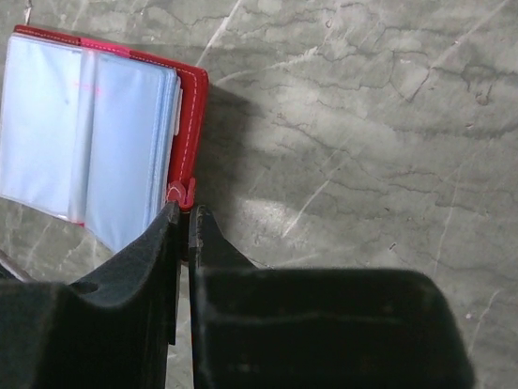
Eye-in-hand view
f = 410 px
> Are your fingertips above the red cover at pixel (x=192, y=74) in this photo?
no
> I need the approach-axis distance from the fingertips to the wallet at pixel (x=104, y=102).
6.1 cm
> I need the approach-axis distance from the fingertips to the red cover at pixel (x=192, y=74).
5.3 cm
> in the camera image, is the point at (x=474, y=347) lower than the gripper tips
yes
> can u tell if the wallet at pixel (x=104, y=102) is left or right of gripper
left
